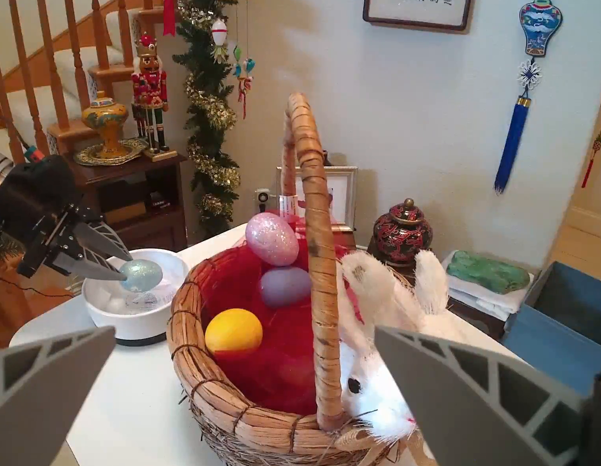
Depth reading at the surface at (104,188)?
Approx. 4 ft
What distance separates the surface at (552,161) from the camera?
Approx. 4 ft
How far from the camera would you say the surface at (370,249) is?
Approx. 5 ft
